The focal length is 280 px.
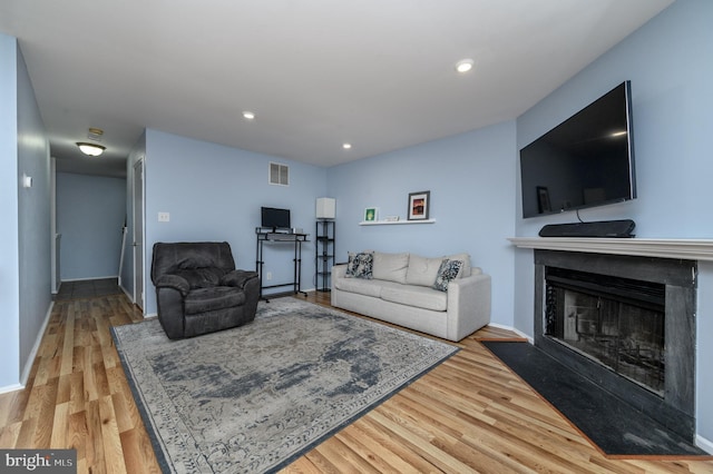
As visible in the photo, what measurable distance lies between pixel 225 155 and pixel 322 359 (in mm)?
3468

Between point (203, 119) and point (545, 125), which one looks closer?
point (545, 125)

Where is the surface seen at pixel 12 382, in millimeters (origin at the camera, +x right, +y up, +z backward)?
(-2318, -981, -1914)

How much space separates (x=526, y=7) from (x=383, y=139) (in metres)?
2.47

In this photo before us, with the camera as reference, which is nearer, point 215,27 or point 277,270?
point 215,27

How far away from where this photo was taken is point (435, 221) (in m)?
4.01

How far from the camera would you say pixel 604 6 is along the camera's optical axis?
5.44 feet

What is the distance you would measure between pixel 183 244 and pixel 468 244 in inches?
143

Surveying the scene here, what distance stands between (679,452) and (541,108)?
2.73m

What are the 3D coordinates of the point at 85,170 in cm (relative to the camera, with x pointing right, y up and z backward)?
(-574, 140, -600)

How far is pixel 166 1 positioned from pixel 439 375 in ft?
9.96

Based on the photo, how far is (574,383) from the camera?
211 cm

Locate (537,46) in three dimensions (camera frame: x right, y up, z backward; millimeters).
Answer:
(1273, 1343, -1995)

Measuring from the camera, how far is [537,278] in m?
2.81

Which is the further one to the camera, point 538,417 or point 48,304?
point 48,304

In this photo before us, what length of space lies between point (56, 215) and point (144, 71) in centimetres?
593

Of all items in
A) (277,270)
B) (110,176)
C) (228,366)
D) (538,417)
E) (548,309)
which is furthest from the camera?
(110,176)

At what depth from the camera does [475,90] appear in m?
2.60

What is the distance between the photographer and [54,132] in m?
3.80

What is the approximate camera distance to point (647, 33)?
1.80m

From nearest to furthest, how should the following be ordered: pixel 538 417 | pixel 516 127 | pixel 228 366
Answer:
pixel 538 417, pixel 228 366, pixel 516 127

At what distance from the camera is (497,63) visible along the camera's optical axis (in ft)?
7.22

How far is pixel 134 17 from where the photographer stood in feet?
5.76
